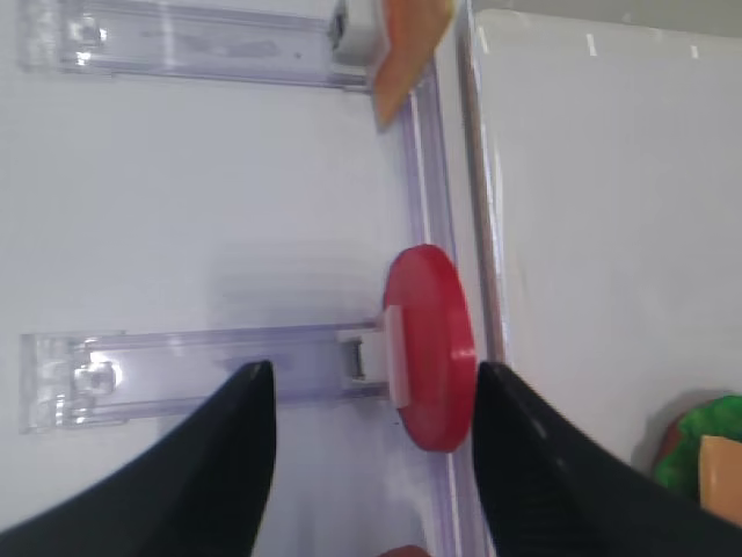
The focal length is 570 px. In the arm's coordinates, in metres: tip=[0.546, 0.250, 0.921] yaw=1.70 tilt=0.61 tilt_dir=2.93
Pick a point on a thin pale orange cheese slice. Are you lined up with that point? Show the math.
Thin pale orange cheese slice: pixel (415, 22)
Where the gripper would land if lowered straight down: (299, 377)
Offset right in the image: about 0.032 m
Offset up in the image: about 0.132 m
Image right, in the arm's axes = (cos(yaw), sin(yaw)) = (cos(1.70), sin(1.70)) = (-0.129, 0.992)
Image up, in the arm's axes = (-sin(yaw), cos(yaw)) = (-0.992, -0.129)
Move = offset right * image right + offset up * image up = 0.032 * (-0.129, 0.992) + 0.132 * (-0.992, -0.129) = (-0.135, 0.015) m
New position = tip + move = (0.546, 0.250) + (-0.135, 0.015) = (0.411, 0.265) m
Distance to move = sqrt((-0.135)^2 + 0.015^2) = 0.136 m
Lined up (within 0.02 m)? 0.136 >= 0.02, so no
